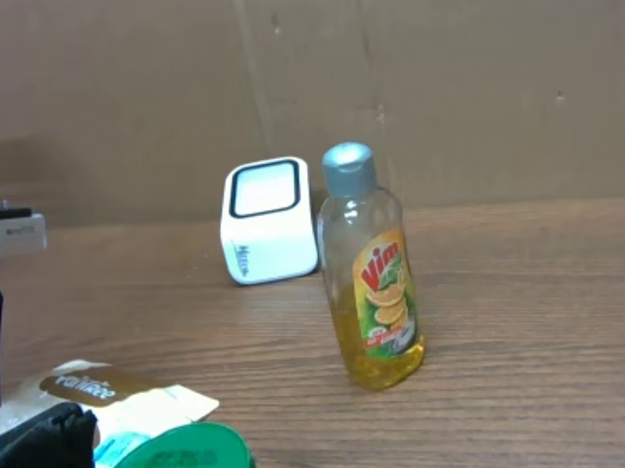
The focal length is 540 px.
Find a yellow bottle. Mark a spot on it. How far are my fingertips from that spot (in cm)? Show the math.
Where the fingertips would meet: at (378, 434), depth ≈ 9.5 cm
Yellow bottle: at (360, 219), depth ≈ 33.0 cm
Forward = object depth - fingertip depth = 33.0 - 9.5 = 23.5 cm
Right of the fingertips ≈ -1.1 cm
Down from the fingertips ≈ -4.4 cm
Total distance = sqrt(forward^2 + right^2 + down^2) = sqrt(23.5^2 + (-1.1)^2 + (-4.4)^2) = 23.9 cm
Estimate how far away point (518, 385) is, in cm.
35.4
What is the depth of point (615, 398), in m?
0.330
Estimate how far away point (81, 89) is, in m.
0.685
